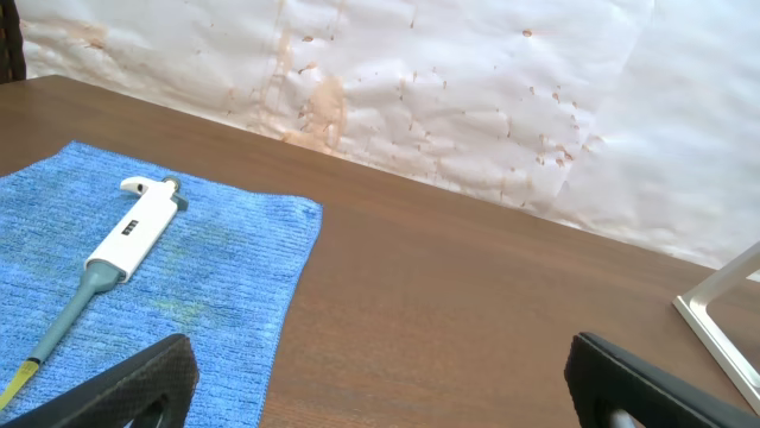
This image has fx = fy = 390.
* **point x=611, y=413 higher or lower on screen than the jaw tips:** Lower
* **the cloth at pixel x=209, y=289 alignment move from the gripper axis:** Left by 14.6 cm and down by 12.2 cm
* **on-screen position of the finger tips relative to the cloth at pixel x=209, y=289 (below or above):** Below
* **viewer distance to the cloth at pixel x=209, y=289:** 31.8 cm
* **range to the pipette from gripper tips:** 27.6 cm
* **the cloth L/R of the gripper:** Left
